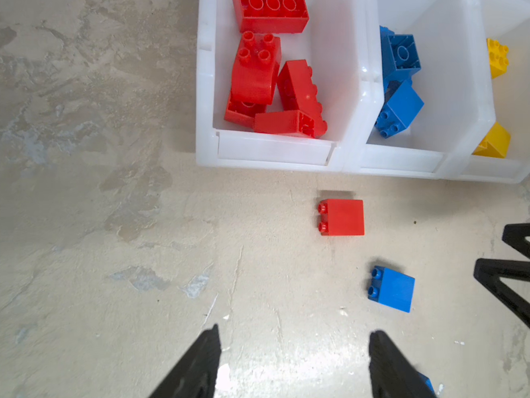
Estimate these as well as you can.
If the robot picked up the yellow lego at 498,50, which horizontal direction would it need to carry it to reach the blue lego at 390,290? left
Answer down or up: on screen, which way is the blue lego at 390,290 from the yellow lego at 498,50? down
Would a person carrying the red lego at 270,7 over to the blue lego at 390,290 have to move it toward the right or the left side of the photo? right
